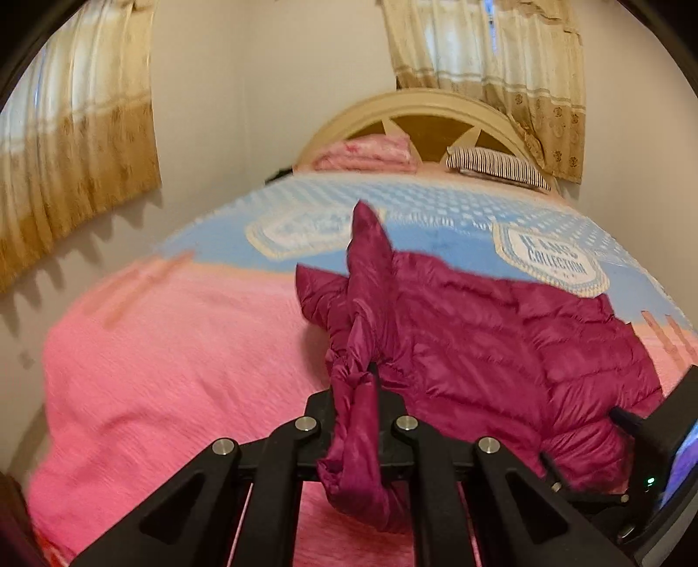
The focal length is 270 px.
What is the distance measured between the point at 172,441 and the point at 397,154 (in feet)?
4.88

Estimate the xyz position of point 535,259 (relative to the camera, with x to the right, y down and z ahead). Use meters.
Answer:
(0.395, -0.090, 0.480)

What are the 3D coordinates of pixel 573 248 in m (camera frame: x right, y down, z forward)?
(0.611, -0.143, 0.544)

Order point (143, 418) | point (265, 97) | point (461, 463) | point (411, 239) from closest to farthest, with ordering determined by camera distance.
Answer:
point (461, 463) < point (143, 418) < point (411, 239) < point (265, 97)

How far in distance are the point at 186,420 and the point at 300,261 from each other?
33.3 cm

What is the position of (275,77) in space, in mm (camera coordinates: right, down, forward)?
(-599, -1734, 1486)

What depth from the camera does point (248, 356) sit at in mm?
286

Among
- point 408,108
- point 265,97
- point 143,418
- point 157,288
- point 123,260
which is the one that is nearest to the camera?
point 143,418

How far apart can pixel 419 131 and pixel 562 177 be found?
106.9cm

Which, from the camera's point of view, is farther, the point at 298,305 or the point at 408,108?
the point at 408,108

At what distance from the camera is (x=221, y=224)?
0.69m

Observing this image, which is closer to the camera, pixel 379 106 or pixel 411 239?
pixel 411 239

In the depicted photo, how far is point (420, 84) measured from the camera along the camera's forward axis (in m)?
1.32

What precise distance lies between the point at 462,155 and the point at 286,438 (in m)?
1.63

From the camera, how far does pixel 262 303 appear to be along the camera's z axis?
367 millimetres

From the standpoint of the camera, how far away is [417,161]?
160.2cm

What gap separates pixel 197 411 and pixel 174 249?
510 mm

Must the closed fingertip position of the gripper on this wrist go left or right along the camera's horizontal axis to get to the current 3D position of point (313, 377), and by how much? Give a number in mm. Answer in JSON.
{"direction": "left", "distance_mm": 40}

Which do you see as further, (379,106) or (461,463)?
(379,106)

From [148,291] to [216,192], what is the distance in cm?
165.1

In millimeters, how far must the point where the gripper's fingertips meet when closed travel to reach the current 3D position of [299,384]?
145

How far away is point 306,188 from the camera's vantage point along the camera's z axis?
3.295ft

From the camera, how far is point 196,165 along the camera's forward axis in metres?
1.43

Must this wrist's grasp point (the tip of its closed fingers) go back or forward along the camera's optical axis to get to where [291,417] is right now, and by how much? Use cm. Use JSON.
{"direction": "forward", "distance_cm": 9.5}

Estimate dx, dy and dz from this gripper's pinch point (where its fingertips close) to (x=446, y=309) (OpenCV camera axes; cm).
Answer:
(7.0, -2.8, 6.3)

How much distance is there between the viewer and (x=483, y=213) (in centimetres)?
70.8

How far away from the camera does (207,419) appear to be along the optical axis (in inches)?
8.44
